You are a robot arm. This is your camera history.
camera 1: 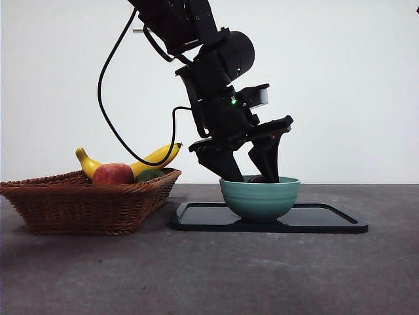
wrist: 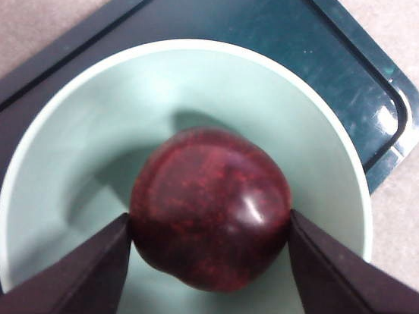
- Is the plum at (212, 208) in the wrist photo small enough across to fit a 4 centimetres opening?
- no
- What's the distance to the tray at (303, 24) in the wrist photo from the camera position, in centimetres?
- about 19.8 centimetres
